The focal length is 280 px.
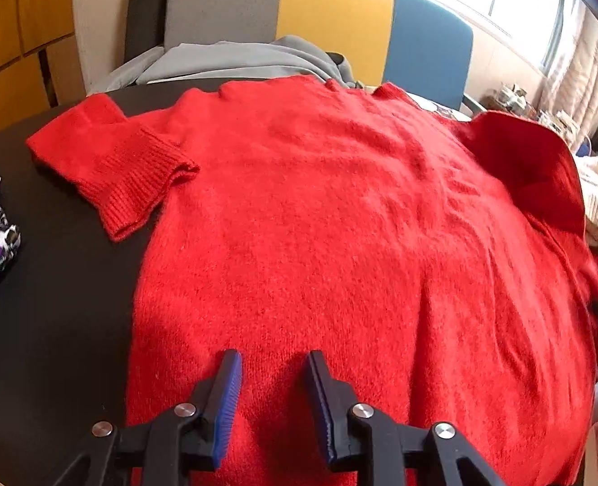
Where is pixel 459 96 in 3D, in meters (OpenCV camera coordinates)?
(0.650, -0.607, 0.860)

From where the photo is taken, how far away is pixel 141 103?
1.021 feet

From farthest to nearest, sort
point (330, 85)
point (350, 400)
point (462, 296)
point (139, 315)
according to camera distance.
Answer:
1. point (330, 85)
2. point (462, 296)
3. point (139, 315)
4. point (350, 400)

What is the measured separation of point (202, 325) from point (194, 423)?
59mm

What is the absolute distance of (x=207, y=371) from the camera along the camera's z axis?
0.10 metres

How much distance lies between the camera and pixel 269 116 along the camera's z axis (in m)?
0.26

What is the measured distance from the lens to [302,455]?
92 mm

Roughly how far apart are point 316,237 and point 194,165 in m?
0.10

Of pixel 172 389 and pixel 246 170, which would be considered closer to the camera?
pixel 172 389

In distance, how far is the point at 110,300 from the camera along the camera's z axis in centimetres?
13.0

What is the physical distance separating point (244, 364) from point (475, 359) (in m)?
0.13

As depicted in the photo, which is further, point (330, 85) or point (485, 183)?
point (330, 85)

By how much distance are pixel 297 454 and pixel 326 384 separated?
40 millimetres

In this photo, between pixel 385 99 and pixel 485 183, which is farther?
pixel 385 99

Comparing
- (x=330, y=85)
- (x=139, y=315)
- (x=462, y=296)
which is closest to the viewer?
(x=139, y=315)

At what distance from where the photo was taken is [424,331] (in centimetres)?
13.2

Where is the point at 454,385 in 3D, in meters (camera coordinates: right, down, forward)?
(0.086, 0.071, 0.116)

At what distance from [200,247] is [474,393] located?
17.9 cm

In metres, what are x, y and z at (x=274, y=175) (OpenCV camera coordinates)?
(-0.017, -0.050, 0.197)

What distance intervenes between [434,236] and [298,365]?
0.13m

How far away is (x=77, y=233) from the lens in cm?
15.6

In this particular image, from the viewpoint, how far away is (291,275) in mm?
143

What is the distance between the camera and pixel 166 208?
0.17 m
